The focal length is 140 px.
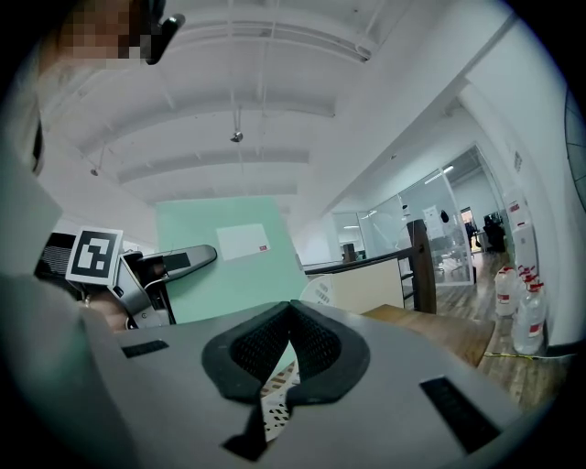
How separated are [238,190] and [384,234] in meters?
4.57

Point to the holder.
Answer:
(316,290)

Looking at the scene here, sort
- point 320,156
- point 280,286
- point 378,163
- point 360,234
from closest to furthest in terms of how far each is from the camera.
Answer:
point 280,286 < point 378,163 < point 320,156 < point 360,234

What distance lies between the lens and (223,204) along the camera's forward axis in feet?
0.81

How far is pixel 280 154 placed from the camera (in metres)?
3.15

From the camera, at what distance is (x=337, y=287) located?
0.70 m

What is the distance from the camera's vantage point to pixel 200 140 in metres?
2.26

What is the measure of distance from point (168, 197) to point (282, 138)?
13.001 ft

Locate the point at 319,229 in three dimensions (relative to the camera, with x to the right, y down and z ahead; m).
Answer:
(0.702, -0.072, 3.601)

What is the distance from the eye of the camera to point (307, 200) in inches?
150.84

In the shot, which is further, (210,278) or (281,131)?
(281,131)

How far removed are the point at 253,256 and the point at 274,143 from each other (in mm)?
3276

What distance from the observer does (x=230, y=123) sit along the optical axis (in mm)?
2061

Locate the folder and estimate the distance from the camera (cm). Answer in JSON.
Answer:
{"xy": [228, 257], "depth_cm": 21.2}

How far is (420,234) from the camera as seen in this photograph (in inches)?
44.07

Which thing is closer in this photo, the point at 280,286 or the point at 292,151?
the point at 280,286

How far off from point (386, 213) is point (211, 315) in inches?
168.25

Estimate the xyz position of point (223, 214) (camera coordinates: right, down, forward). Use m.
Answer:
(-0.126, -0.032, 0.237)

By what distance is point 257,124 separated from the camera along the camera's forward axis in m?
2.22
